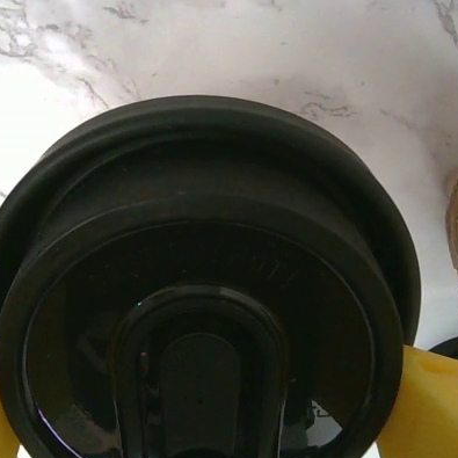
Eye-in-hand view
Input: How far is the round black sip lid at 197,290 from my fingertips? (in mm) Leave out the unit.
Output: 27
